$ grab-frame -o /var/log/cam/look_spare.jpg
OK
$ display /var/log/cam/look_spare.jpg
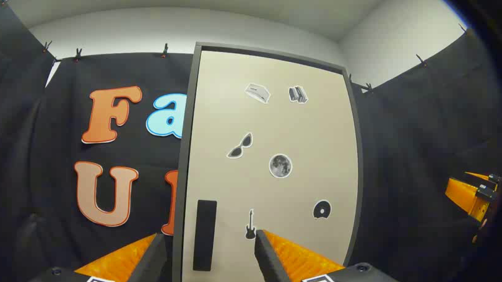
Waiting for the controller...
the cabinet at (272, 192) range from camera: 0.32 m
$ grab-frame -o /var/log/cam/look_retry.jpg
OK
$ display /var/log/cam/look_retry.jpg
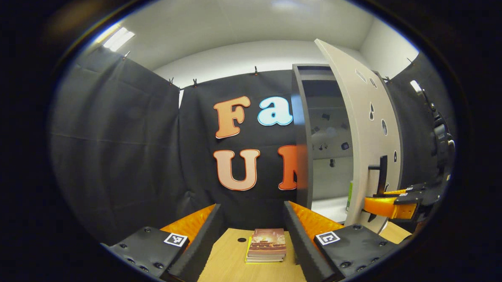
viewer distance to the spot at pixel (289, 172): 0.73 m
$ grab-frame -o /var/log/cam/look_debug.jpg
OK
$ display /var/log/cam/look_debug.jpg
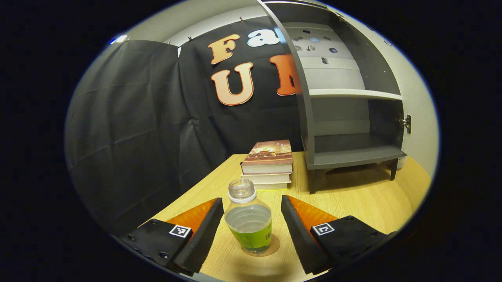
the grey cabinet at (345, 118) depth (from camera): 0.42 m
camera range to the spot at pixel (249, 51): 0.61 m
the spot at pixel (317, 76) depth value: 0.44 m
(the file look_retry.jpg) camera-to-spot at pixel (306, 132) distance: 0.36 m
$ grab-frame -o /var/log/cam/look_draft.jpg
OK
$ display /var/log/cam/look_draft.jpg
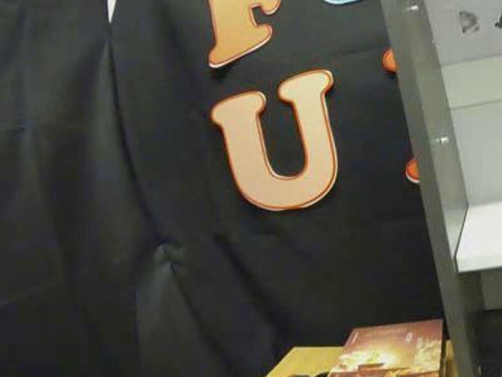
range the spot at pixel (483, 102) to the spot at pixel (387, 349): 0.46 m
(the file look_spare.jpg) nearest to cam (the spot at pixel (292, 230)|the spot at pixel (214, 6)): the spot at pixel (292, 230)
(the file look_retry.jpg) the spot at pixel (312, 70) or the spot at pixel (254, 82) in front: the spot at pixel (312, 70)
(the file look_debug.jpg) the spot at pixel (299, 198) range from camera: 0.33 m
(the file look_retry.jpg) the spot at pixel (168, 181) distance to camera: 0.76 m
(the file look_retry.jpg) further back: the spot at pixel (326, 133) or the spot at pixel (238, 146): the spot at pixel (238, 146)
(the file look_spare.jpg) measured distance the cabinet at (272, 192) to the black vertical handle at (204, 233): 0.14 m
